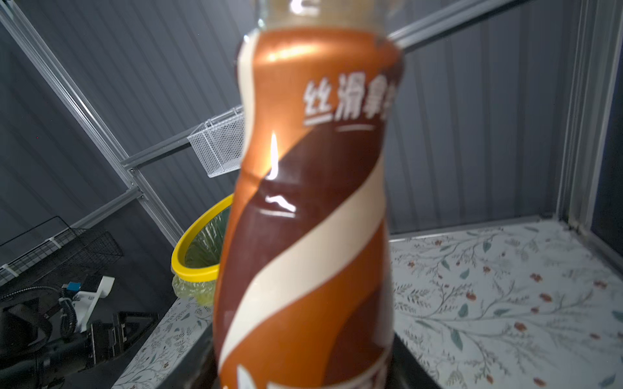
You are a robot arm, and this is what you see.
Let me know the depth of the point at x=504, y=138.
Roughly 46.7 centimeters.
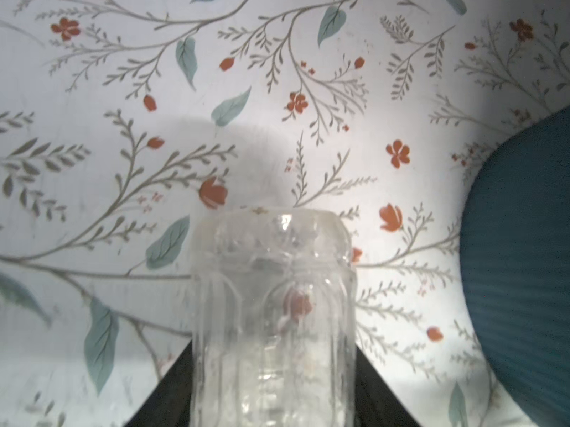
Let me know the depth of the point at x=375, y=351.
Roughly 13.4 centimeters.
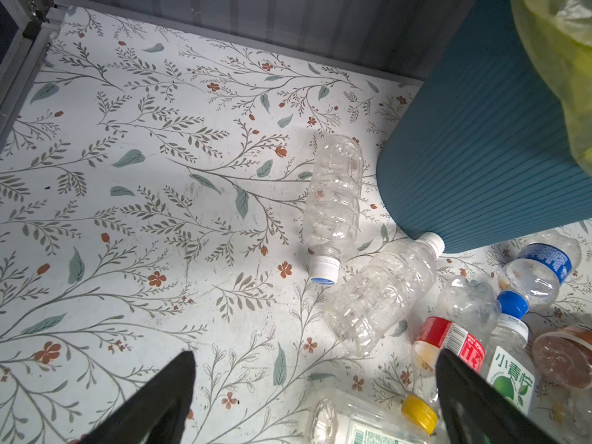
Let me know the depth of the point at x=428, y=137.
Roughly 24.8 centimeters.
